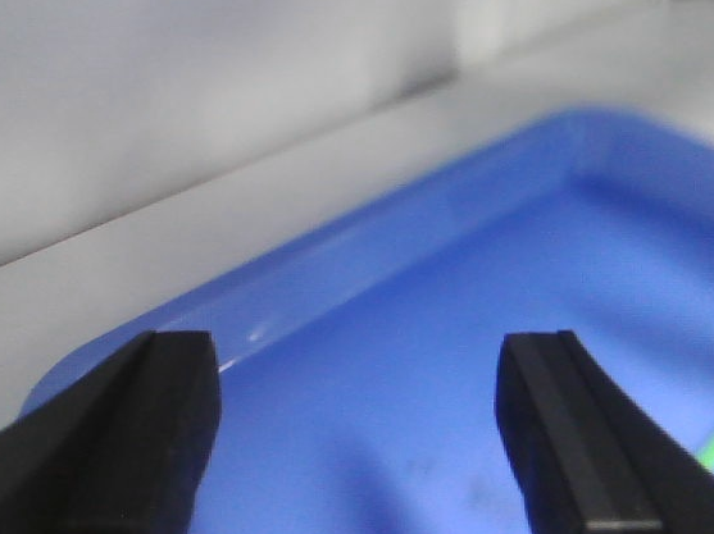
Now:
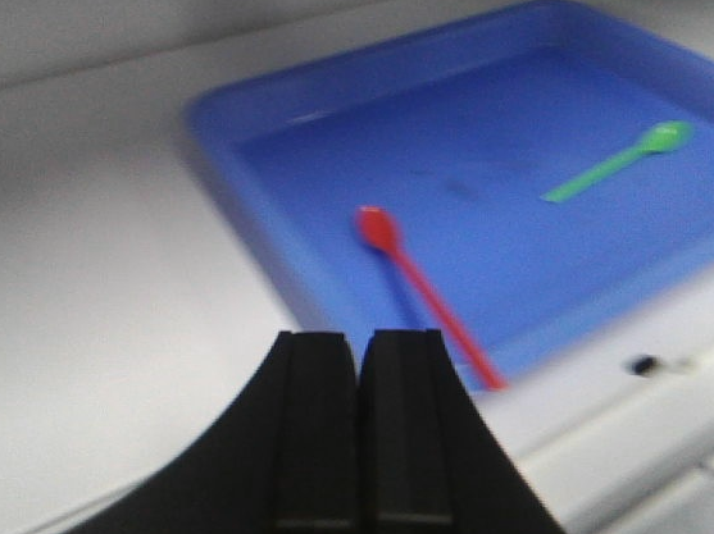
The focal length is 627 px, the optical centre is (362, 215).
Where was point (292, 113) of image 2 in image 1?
hidden
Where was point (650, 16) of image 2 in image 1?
[708, 109]
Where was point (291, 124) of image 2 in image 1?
hidden
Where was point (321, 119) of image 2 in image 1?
[253, 352]
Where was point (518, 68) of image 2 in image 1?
[543, 220]
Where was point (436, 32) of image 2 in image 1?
[417, 186]
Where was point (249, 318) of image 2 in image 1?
out of view
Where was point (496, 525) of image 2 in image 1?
on the gripper
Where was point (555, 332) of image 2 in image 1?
out of view
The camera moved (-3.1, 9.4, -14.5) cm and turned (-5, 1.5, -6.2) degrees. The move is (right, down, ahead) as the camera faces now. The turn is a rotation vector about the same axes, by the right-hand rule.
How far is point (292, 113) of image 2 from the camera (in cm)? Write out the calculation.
Match in image 1: hidden, so can't triangulate
Estimated depth ≈ 41.4 cm
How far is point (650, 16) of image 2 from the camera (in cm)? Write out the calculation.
Match in image 1: (708, 109)
Lens distortion: small
With the camera's turn undone = (708, 109) rotated by (5, -1.5, 6.2) degrees = (705, 91)
Disparity in y = 91 - 16 = 75 px
Pixels from centre = 91 - 215 = -124 px
Depth = (focal length · move down - pixels from centre · move ahead) / disparity = (627 · 9.4 - (-124) · (-14.5)) / 75 = (5893.8 - 1798) / 75 = 4095.8 / 75 = 54.6 cm
